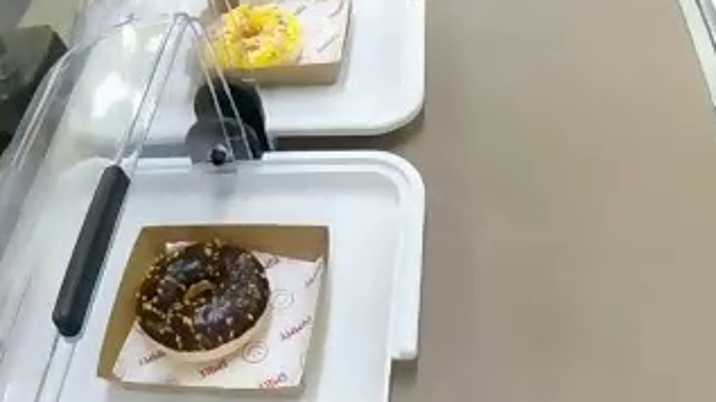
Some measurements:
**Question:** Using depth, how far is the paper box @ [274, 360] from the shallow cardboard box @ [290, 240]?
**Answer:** My estimate is 9.1cm.

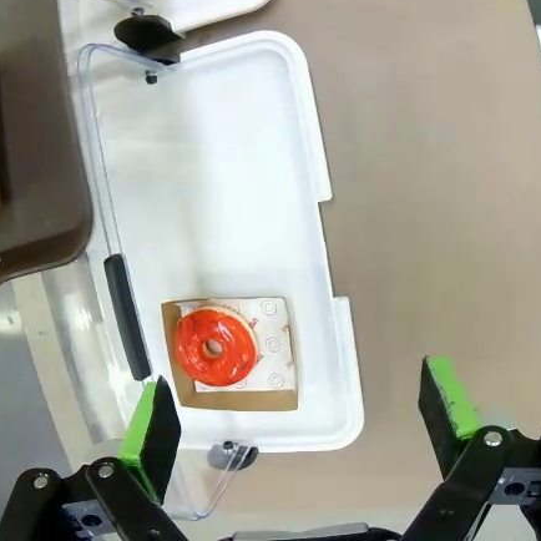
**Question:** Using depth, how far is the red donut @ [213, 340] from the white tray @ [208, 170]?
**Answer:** My estimate is 17.7cm.

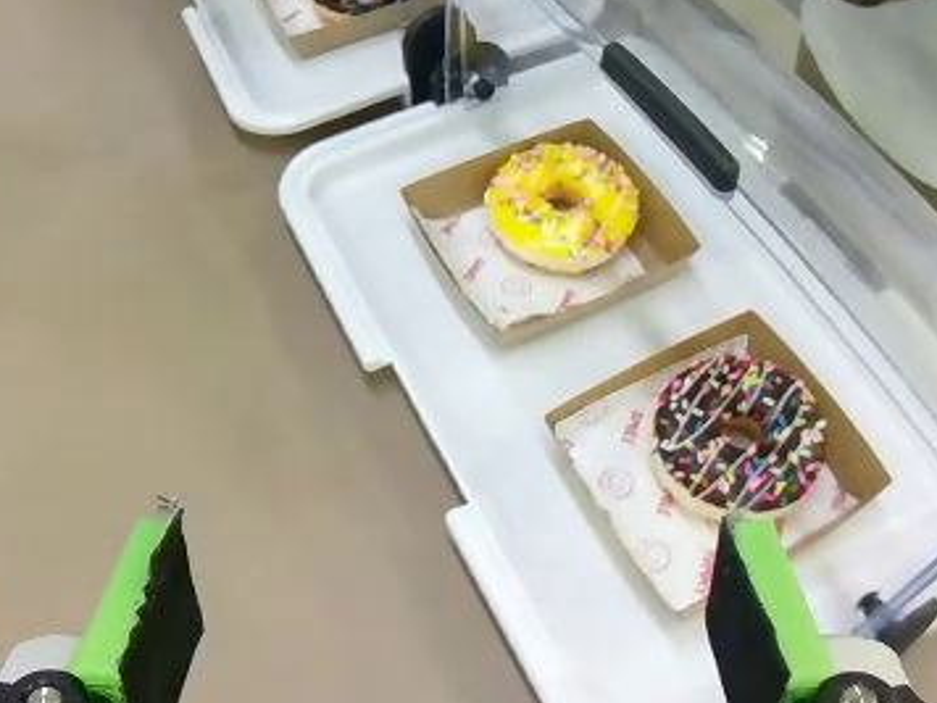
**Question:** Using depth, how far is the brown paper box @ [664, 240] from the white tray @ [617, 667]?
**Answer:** My estimate is 25.9cm.

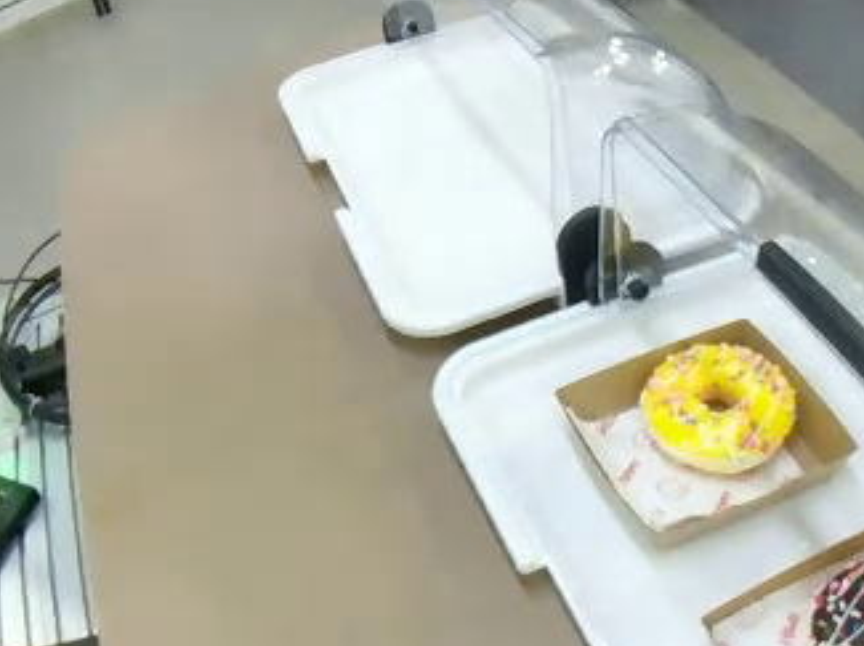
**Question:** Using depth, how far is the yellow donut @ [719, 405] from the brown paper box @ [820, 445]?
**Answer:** My estimate is 6.8cm.

